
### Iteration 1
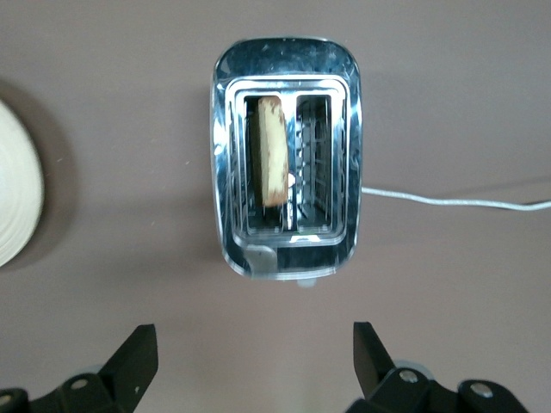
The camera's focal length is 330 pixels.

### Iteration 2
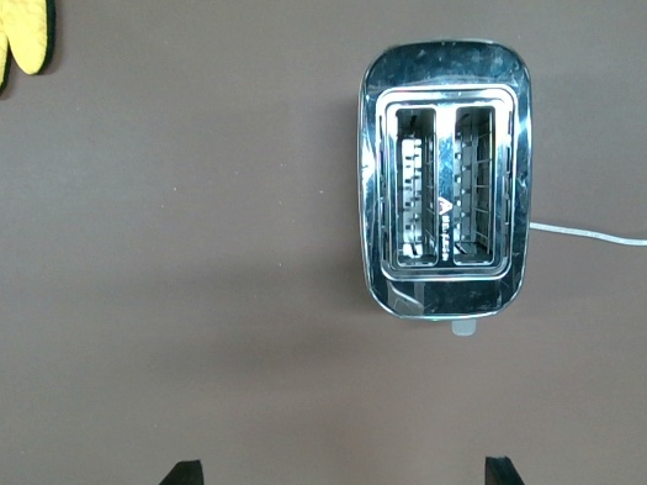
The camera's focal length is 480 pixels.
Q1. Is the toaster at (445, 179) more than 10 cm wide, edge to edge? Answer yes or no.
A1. Yes.

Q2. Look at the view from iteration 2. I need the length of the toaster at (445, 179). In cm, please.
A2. Approx. 24.5 cm.

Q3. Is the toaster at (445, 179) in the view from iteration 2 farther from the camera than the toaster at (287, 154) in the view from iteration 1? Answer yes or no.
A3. Yes.

